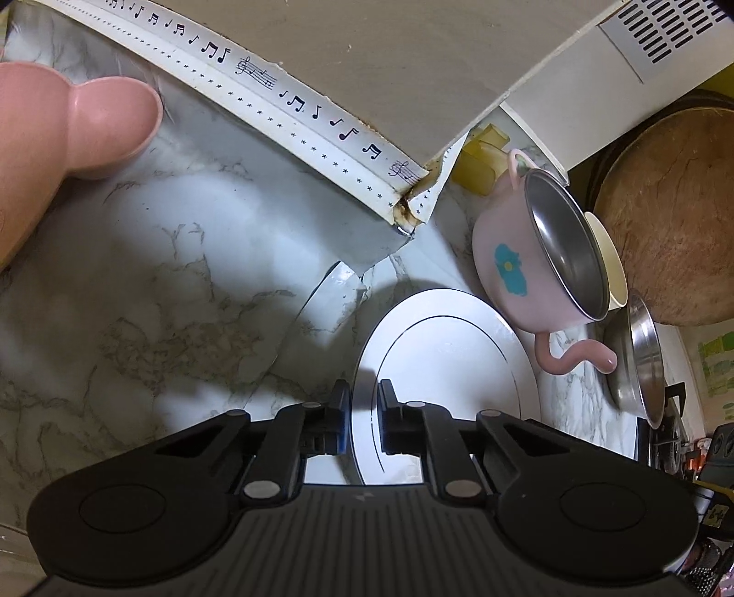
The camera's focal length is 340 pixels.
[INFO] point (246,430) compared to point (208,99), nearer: point (246,430)
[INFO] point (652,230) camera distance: 30.4 centimetres
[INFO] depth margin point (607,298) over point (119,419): 11.3 centimetres
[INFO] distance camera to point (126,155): 12.1 centimetres
